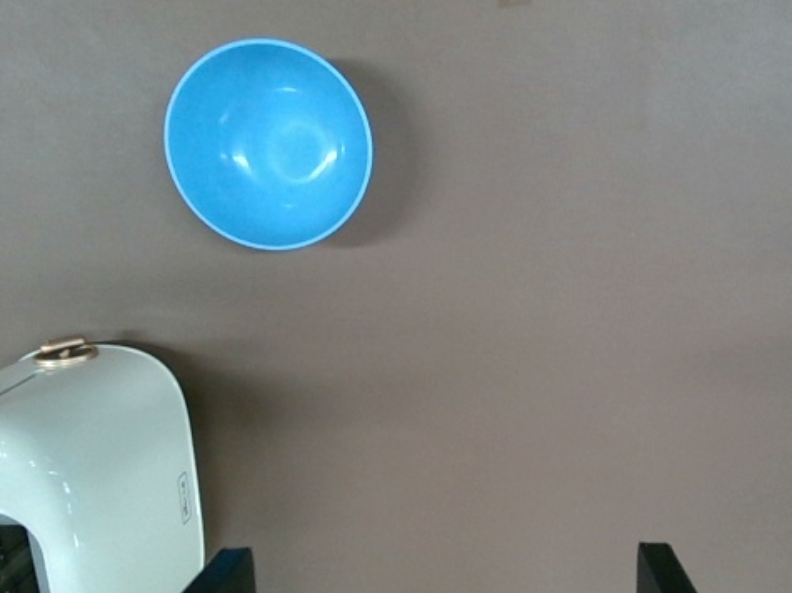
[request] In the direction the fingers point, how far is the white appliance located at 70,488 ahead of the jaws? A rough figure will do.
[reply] About 8 inches.
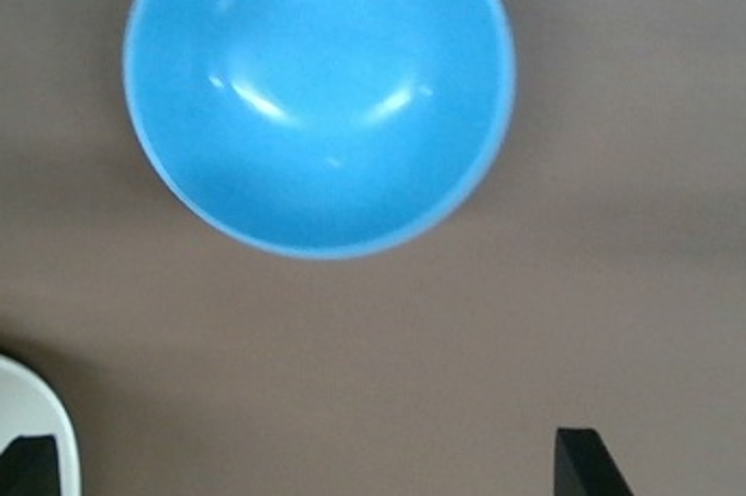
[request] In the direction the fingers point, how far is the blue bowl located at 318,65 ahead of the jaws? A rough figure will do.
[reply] About 7 inches.
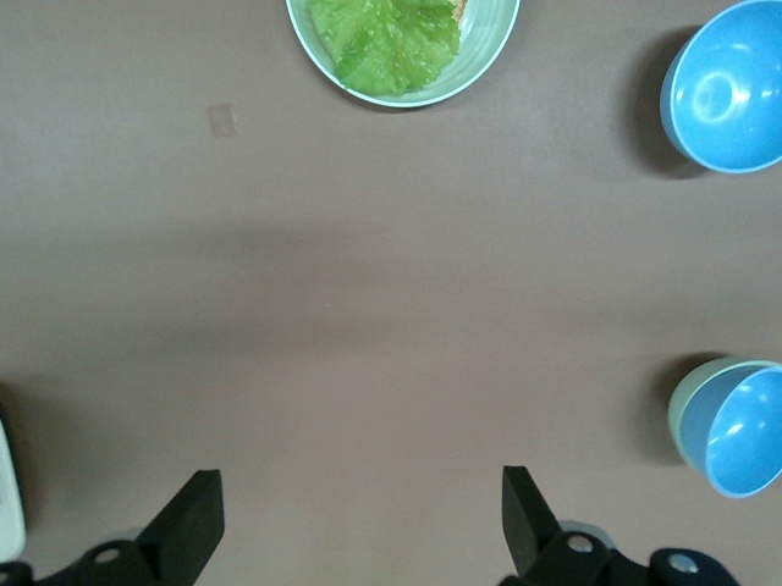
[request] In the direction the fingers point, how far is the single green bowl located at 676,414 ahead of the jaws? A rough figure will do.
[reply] About 12 inches.
